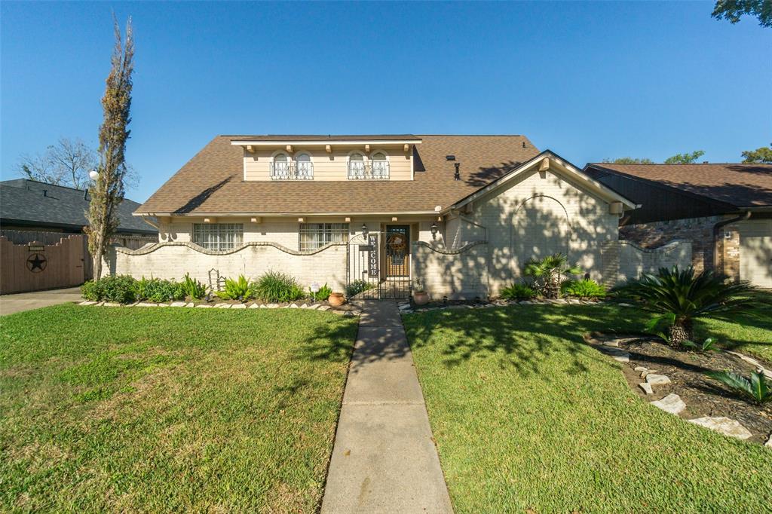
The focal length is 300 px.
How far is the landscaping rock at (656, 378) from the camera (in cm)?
415.6
